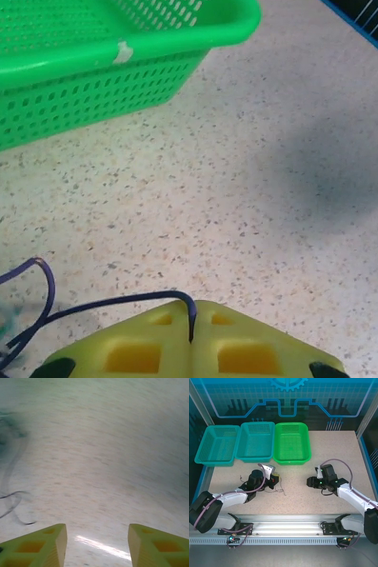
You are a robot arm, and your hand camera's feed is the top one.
The camera's distance to the spot at <317, 229> comes out to 11.6 inches.
Out of the spot at <204, 229> and the spot at <167, 119>, closest to the camera is the spot at <204, 229>.
Comparing the spot at <260, 210> with the spot at <33, 322>, the nearer to the camera is the spot at <33, 322>.
Checking the spot at <352, 305> against the spot at <210, 86>, the one with less depth is the spot at <352, 305>.
The straight-line distance between the spot at <167, 119> and the spot at <260, 210> is 4.1 inches.
Straight-line distance, the spot at <210, 86> to the spot at <33, 322>: 10.2 inches.
